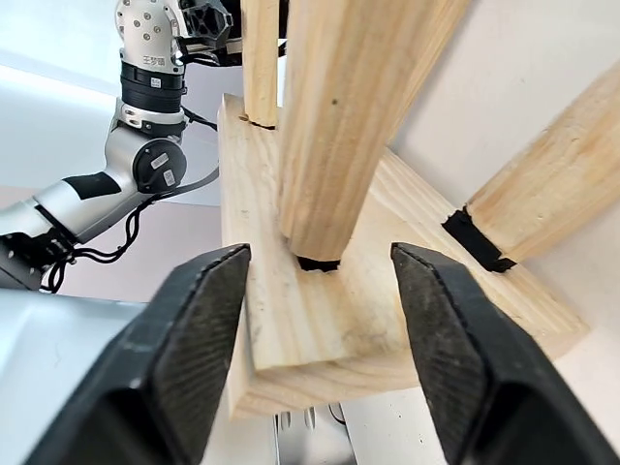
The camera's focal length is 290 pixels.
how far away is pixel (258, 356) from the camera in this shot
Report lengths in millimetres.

86 millimetres

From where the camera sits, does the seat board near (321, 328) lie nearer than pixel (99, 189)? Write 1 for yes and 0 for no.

1

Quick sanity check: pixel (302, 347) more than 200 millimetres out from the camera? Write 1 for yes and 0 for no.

0

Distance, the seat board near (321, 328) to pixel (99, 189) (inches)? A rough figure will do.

14 inches

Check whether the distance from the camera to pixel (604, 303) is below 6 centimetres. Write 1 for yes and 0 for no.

0

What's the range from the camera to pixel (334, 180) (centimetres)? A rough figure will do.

9 centimetres

